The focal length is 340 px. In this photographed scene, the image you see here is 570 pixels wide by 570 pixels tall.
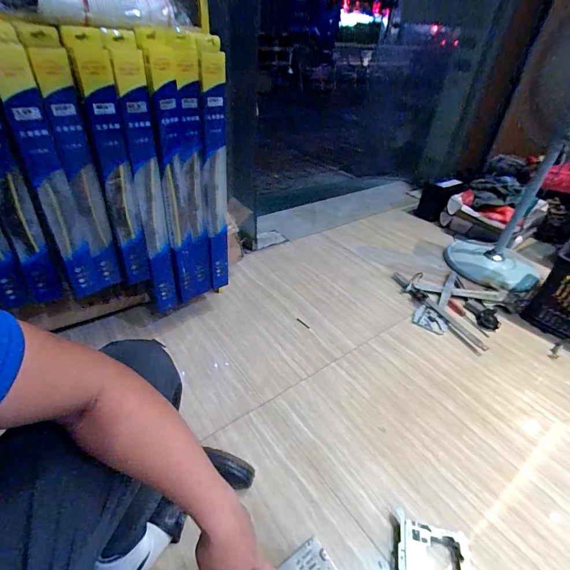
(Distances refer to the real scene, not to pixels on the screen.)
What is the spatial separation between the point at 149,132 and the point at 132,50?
5.61 inches

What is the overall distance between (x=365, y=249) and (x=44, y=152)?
130.0 centimetres

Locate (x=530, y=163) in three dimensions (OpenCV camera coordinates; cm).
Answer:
(146.3, -72.0, 203.6)

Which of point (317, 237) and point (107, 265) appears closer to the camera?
point (107, 265)

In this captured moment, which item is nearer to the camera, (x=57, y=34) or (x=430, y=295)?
(x=57, y=34)

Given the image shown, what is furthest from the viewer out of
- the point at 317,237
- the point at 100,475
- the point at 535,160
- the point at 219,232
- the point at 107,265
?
the point at 535,160

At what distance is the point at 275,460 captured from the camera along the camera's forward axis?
0.83 meters

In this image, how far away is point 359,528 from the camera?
725 mm

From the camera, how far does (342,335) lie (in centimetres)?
117.5

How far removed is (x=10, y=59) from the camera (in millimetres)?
526

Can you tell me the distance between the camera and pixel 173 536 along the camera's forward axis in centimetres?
67.0

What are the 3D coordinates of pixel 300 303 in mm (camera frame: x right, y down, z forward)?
(57, 70, 1278)

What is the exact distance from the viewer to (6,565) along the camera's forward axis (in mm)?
366

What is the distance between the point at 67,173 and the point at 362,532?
95.0cm

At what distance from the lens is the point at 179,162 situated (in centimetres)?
80.7

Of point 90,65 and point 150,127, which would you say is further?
point 150,127

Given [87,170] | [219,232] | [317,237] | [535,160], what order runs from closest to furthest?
1. [87,170]
2. [219,232]
3. [317,237]
4. [535,160]

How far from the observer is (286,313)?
1230mm

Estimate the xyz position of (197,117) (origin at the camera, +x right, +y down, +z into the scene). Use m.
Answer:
(-0.194, -0.375, 0.765)

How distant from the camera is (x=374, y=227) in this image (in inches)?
72.25

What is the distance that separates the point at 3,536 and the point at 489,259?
182.9 centimetres

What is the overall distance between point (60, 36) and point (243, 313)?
2.849 ft

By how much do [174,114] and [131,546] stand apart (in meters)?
0.81
